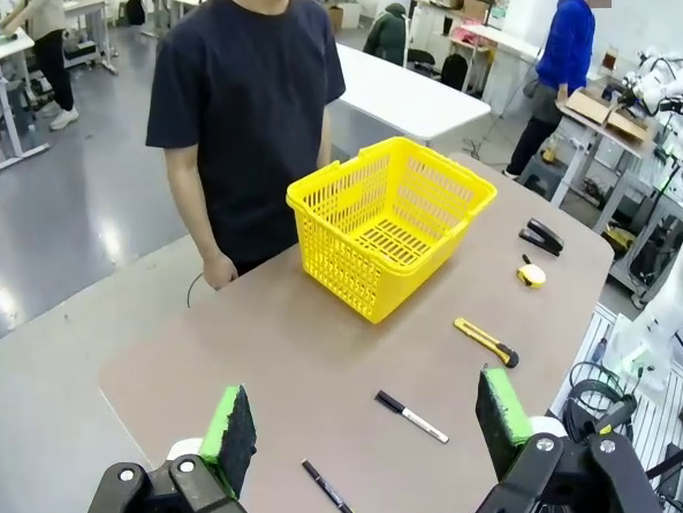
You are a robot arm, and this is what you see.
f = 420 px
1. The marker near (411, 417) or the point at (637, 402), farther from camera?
the point at (637, 402)
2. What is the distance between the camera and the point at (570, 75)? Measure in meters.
2.058 m
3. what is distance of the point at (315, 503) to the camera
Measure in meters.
0.509 m
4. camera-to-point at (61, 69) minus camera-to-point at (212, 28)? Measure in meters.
1.847 m
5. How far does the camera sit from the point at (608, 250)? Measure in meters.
1.037 m
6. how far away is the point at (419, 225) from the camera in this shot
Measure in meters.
0.922 m
